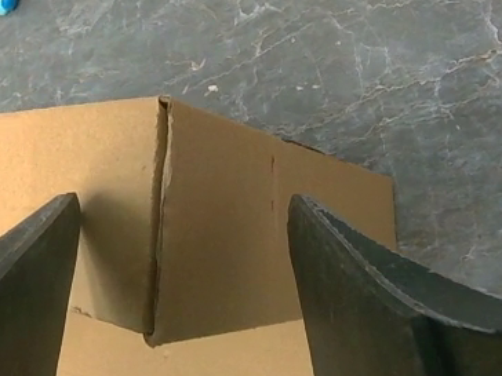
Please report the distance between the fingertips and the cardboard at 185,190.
1.2 cm.
